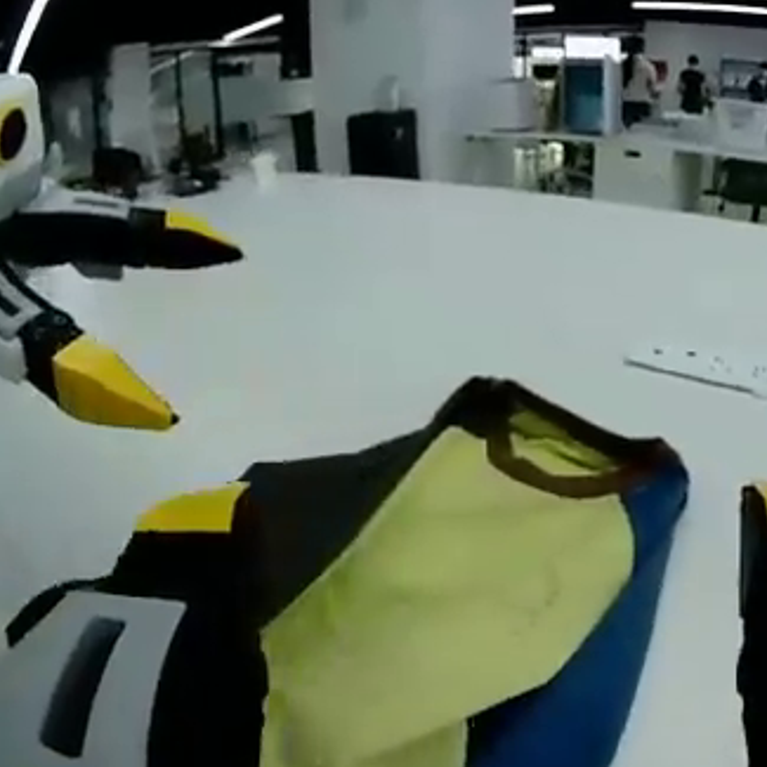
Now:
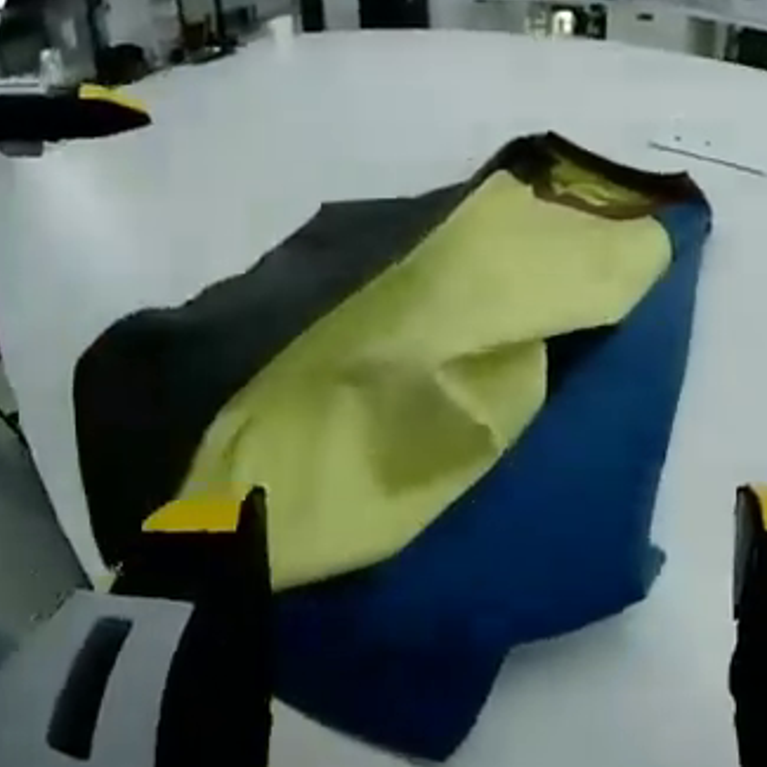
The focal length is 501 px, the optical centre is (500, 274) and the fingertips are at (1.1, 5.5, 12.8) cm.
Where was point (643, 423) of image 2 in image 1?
out of view
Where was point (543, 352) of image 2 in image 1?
[465, 730]
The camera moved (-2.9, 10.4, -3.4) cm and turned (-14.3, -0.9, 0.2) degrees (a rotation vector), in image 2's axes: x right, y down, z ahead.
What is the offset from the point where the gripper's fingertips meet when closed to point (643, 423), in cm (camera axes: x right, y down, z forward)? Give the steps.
Same point in image 1: out of view, so can't triangulate
Depth by eye ≈ 20.0 cm
Right of the camera ≈ 6.1 cm
Down from the camera ≈ 6.3 cm
Offset = (right, down, depth) − fingertips = (6.1, 6.3, 20.0) − (1.1, 5.5, 12.8) = (5.0, 0.8, 7.2) cm
Is that point where the fingertips would close? no
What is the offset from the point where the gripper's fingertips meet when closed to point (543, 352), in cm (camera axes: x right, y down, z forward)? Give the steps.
Same point in image 1: (465, 730)
Lens distortion: too large to triangulate
Depth by eye ≈ 20.7 cm
Right of the camera = (x − centre x) × depth / focal length = (543 − 500) × 20.7 / 501 = 1.8 cm
Down from the camera = (y − centre y) × depth / focal length = (352 − 274) × 20.7 / 501 = 3.2 cm
Offset = (right, down, depth) − fingertips = (1.8, 3.2, 20.7) − (1.1, 5.5, 12.8) = (0.7, -2.3, 7.9) cm
Is that point where the fingertips would close? no
